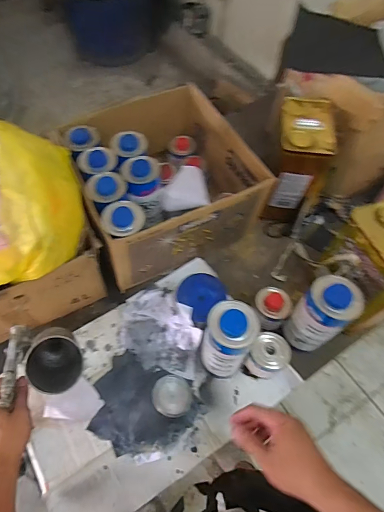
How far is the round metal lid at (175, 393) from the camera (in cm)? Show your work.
Opposite edges: (171, 374), (171, 418)
True size ≈ 8.3 cm
Size in pixels = 418 − 374 = 44 px
Focal length ≈ 340 px
Distance = focal length × true size / size in pixels = 340 × 8.3 / 44 = 64.1 cm
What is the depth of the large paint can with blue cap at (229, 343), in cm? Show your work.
Opposite edges: (245, 303), (207, 371)
True size ≈ 14.2 cm
Size in pixels = √((245 − 207)² + (371 − 303)²) = 78 px
Distance = focal length × true size / size in pixels = 340 × 14.2 / 78 = 61.9 cm
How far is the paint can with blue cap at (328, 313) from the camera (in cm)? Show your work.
Opposite edges: (287, 341), (356, 284)
True size ≈ 17.0 cm
Size in pixels = √((356 − 287)² + (341 − 284)²) = 89 px
Distance = focal length × true size / size in pixels = 340 × 17.0 / 89 = 64.9 cm
